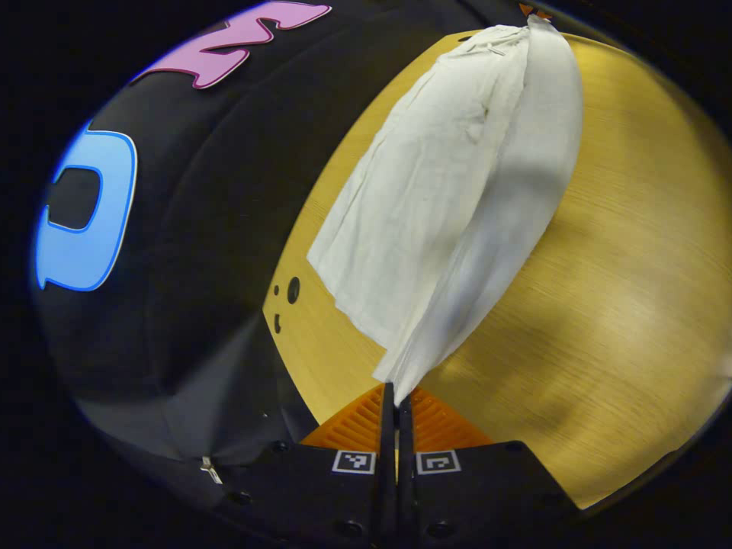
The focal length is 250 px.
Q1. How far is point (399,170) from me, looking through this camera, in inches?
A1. 11.6 in or so.

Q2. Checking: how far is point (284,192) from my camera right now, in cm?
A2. About 46.2 cm.

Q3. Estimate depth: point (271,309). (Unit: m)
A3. Approximately 0.533 m.

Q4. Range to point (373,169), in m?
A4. That's 0.340 m.

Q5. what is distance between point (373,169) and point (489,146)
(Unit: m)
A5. About 0.188 m apart.

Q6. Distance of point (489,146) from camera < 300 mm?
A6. yes

